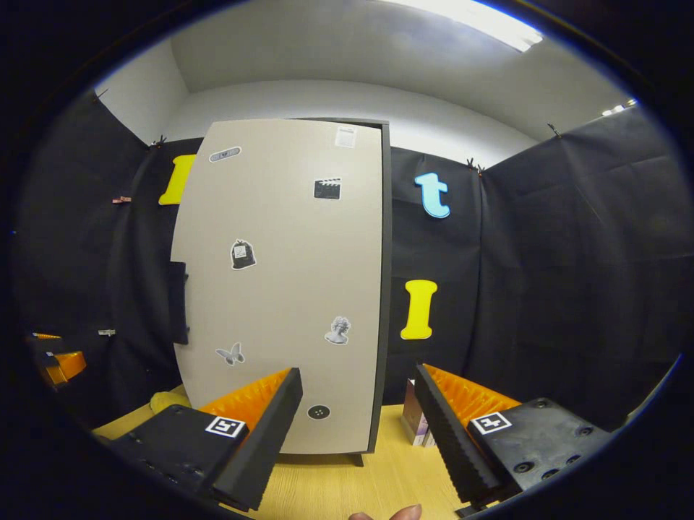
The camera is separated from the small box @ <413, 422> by 19.5 inches.
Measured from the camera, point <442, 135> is 45.7 inches away.
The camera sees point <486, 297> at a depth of 38.7 inches.
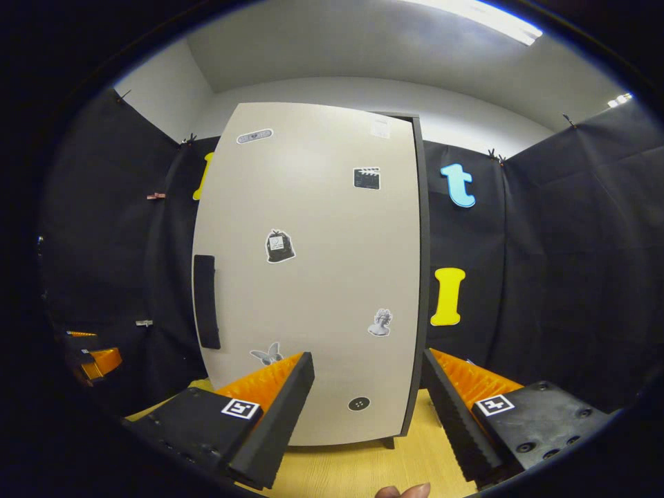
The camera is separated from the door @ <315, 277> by 12.3 inches.
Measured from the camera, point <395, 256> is 13.3 inches away.
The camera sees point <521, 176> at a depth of 30.8 inches.
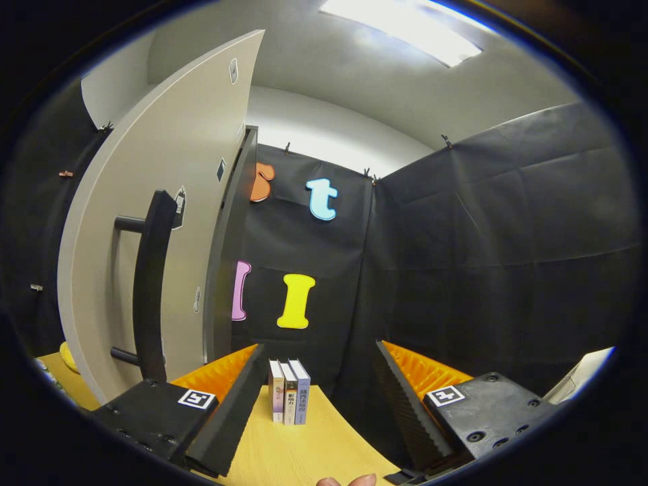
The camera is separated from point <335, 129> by 54.1 inches.
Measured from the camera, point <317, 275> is 42.6 inches away.
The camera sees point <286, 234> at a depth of 41.6 inches.
